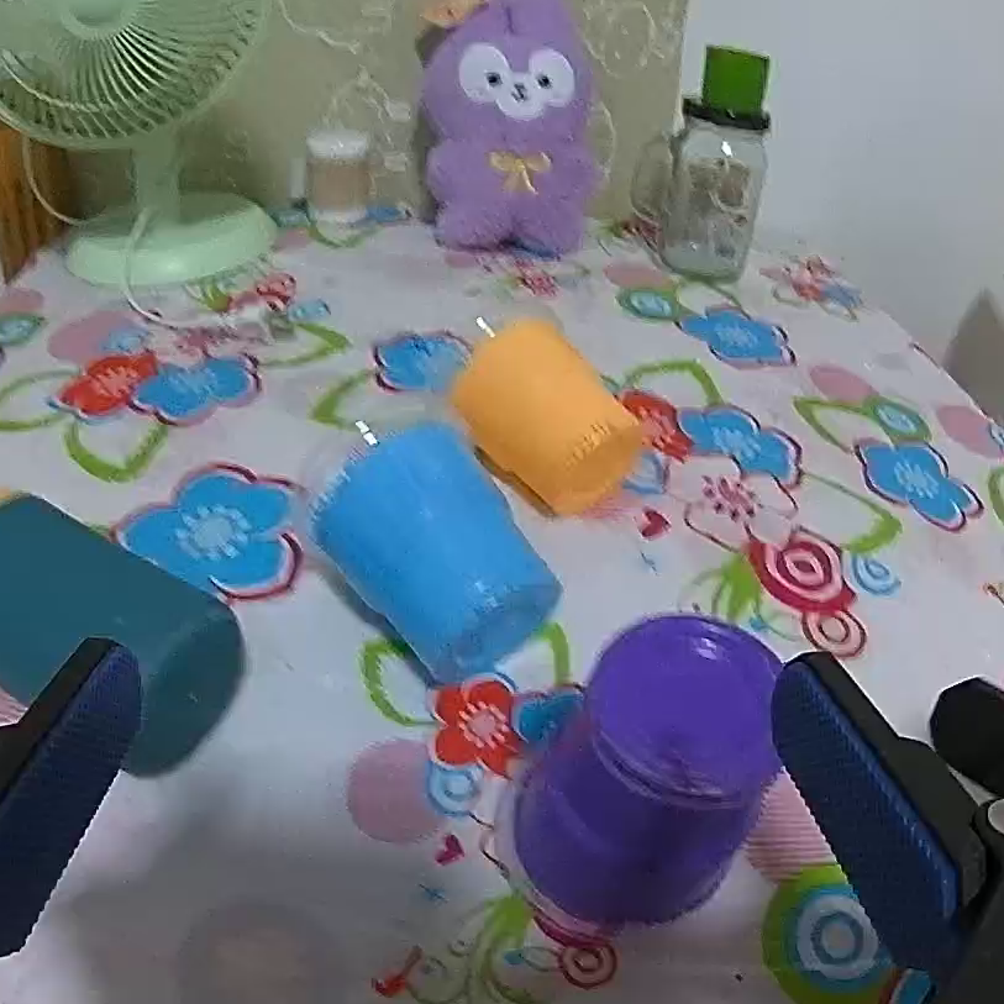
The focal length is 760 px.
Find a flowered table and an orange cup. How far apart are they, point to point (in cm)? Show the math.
Flowered table: pixel (915, 357), depth ≈ 50.5 cm
Orange cup: pixel (545, 413), depth ≈ 31.6 cm
Difference across the image ≈ 32.2 cm
Depth difference = 50.5 - 31.6 = 18.9 cm
Straight-line distance = √(difference across the image² + depth difference²) = √(32.2² + 18.9²) = 37.3 cm
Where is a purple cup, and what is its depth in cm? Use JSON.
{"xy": [637, 771], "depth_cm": 14.8}
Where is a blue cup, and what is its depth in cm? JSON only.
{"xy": [434, 548], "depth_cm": 23.9}
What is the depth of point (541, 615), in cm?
25.8
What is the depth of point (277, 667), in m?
0.258
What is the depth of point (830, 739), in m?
0.089
